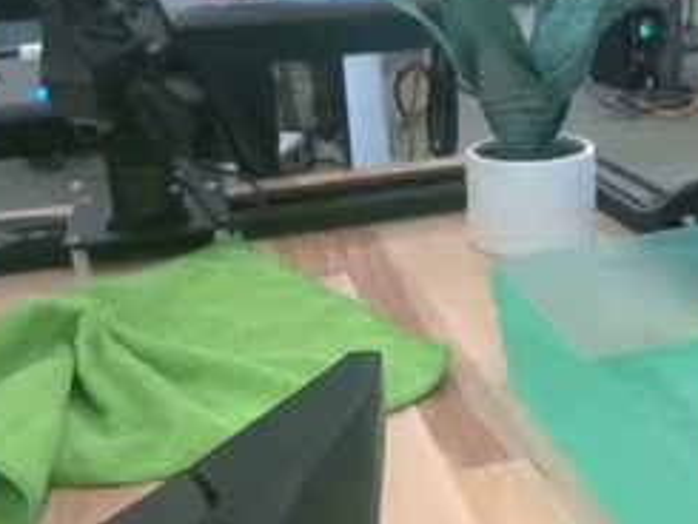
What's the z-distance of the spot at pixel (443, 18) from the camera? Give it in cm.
61.9
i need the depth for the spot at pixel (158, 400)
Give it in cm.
50.3
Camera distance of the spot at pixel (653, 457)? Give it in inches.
13.1
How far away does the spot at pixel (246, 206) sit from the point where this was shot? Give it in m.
0.807
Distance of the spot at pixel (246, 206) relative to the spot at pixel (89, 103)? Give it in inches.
6.5
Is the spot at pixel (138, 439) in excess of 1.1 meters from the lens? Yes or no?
no
